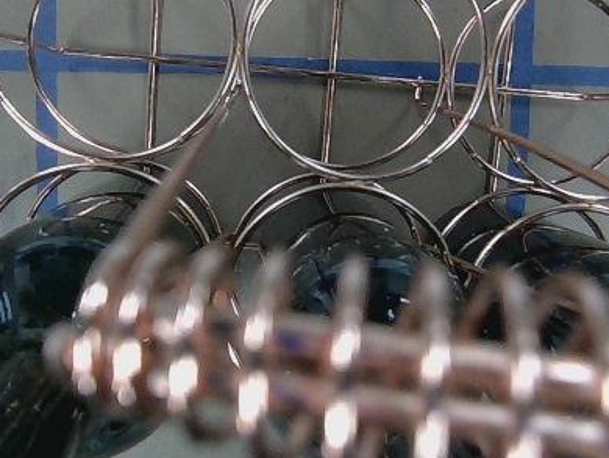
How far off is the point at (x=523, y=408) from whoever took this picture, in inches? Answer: 4.5 in
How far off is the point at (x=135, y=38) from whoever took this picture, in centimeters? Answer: 35.0 cm
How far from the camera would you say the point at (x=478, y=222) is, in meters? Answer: 0.361 m
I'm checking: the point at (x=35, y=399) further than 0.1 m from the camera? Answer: yes
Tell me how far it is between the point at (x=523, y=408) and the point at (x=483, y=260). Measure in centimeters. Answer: 18.1 cm
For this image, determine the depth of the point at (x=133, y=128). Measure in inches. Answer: 14.0 in
